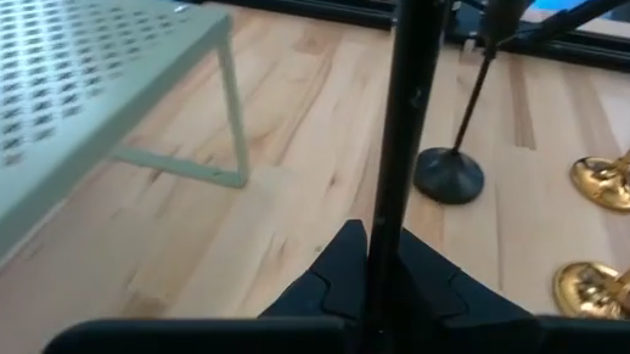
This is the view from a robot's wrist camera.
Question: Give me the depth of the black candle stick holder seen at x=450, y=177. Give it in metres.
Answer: 0.354m

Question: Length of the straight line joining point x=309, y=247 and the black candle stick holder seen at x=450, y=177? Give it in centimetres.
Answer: 14.5cm

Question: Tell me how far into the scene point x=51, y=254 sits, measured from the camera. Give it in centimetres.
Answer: 31.0cm

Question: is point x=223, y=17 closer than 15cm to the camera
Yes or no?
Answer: no

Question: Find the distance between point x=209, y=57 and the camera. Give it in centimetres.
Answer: 52.8cm

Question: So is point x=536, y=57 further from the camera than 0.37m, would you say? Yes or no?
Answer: yes

